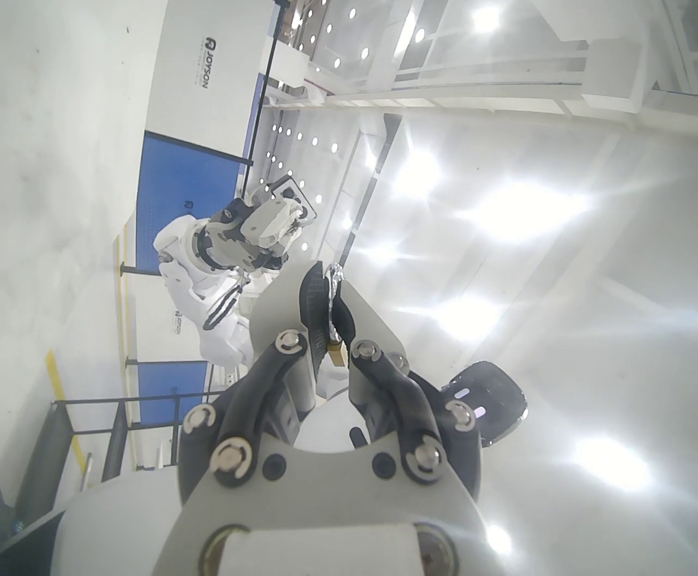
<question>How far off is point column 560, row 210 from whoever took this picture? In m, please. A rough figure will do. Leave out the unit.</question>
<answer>3.1</answer>
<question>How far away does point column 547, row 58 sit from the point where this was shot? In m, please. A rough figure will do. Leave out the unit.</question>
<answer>3.1</answer>
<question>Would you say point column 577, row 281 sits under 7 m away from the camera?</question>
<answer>yes</answer>
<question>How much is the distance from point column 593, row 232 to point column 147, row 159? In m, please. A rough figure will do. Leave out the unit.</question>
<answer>4.9</answer>
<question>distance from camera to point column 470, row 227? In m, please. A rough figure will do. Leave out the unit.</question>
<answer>4.1</answer>
